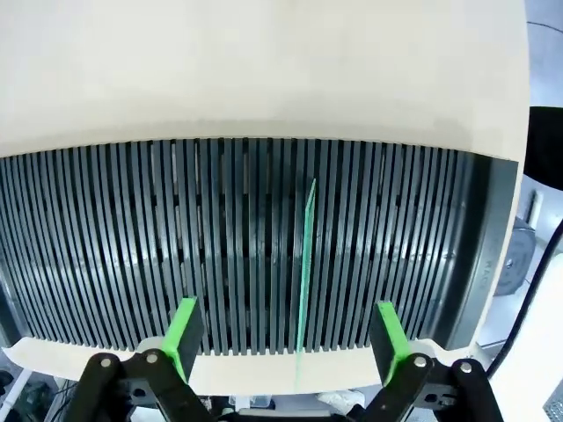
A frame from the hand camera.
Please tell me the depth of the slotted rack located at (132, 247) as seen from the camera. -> 0.212 metres.
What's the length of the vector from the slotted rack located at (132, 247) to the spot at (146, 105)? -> 0.104 metres.
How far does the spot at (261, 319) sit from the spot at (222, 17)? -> 0.232 metres.
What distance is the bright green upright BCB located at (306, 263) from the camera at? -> 0.226 metres.
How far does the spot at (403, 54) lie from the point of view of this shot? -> 0.207 metres.
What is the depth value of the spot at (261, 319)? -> 0.243 metres.
